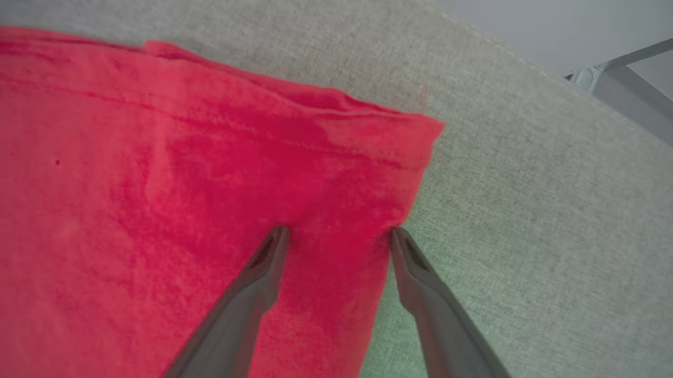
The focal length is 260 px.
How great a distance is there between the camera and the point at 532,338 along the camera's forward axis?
120 millimetres

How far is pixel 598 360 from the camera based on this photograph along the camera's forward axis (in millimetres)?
124

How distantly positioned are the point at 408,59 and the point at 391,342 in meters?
0.126

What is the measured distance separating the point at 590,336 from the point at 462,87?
0.463 ft

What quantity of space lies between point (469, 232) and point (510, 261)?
0.026 metres

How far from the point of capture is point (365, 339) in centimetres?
11.2

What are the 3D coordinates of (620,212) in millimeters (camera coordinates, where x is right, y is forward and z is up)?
(145, 124, -13)

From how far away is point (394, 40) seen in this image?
0.117 meters

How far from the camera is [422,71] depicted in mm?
117

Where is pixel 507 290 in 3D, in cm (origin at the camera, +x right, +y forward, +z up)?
(8.1, 12.0, -4.8)

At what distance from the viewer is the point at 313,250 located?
10.2 cm

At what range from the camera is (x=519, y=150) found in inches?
4.68

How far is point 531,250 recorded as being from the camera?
0.395 feet

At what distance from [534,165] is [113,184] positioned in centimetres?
19.1

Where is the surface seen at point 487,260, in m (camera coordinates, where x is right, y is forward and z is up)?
(0.071, 0.119, -0.034)

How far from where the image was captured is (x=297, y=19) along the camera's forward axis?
0.115 metres

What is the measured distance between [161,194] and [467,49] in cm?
15.0
